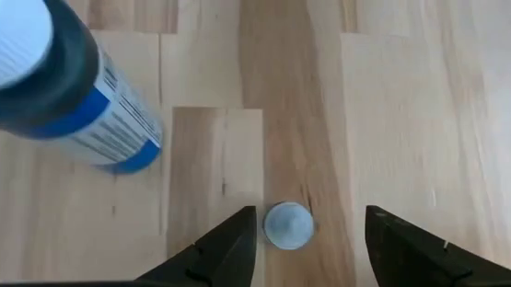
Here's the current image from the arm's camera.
<question>Suppose the robot is aiming for the larger blue bottle at pixel (74, 92) but is positioned above the small capped bottle at pixel (288, 224) by mistake. To fix this, should it move right or left?</question>
<answer>Left.</answer>
<question>If you pull the larger blue bottle at pixel (74, 92) toward the centre of the photo, on which side of it are you, right or left?</question>
<answer>Right.</answer>
<question>If this scene were split into depth-ordered layers for compositing, would the layer for the small capped bottle at pixel (288, 224) sit below the layer for the larger blue bottle at pixel (74, 92)?</question>
<answer>Yes.</answer>
